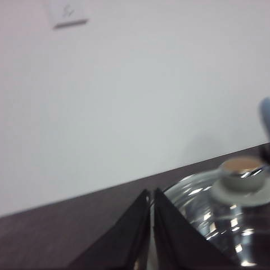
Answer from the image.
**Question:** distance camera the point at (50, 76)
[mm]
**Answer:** 716

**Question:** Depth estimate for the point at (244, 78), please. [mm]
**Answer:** 795

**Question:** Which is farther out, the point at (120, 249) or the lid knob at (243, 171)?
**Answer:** lid knob at (243, 171)

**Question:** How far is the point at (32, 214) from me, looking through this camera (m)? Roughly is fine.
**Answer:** 0.73

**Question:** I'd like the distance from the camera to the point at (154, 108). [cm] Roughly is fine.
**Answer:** 77

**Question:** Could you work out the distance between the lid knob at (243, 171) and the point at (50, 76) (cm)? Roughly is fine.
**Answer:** 61

